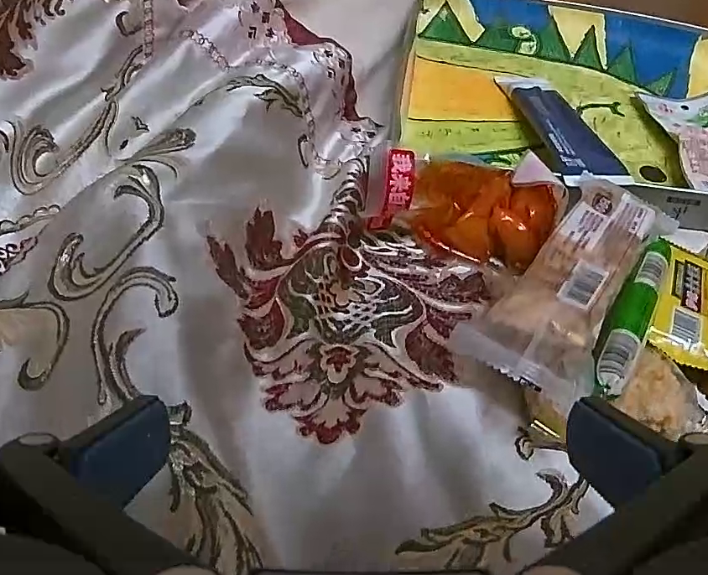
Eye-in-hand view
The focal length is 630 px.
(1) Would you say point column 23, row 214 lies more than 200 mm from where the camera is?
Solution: yes
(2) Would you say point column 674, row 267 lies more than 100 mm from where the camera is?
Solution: yes
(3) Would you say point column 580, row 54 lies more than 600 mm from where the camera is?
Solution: no
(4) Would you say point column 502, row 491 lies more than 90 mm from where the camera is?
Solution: yes
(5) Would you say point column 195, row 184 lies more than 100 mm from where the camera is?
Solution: yes
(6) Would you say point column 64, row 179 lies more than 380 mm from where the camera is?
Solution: no
